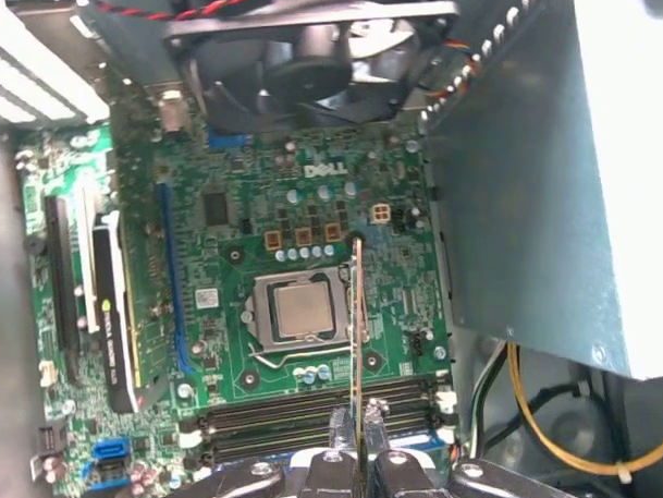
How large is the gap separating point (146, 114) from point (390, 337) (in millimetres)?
192

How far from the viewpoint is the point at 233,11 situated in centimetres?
12.5

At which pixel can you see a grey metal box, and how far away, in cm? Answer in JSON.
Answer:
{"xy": [560, 177], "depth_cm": 15.7}

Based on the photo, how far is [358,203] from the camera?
0.897 ft

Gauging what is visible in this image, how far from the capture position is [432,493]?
0.086 meters

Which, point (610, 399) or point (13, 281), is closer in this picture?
point (13, 281)

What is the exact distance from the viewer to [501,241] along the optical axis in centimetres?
20.7

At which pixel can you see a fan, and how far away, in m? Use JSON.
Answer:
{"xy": [298, 56], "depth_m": 0.157}

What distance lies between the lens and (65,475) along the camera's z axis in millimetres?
242

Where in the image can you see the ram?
(358, 317)

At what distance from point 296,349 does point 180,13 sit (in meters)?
0.188

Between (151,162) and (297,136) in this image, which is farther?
(297,136)

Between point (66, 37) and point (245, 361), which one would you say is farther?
point (245, 361)

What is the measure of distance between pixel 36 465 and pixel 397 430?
0.204 meters

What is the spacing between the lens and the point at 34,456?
0.768 ft

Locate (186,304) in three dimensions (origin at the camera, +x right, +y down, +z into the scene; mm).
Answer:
(-88, 34, 260)

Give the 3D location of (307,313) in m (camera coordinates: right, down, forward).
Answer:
(-0.014, 0.039, 0.259)

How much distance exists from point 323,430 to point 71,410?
0.148m

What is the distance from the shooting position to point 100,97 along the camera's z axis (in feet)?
0.639

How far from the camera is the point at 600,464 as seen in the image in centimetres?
21.7

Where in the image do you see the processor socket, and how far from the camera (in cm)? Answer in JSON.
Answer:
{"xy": [298, 308], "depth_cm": 25.9}
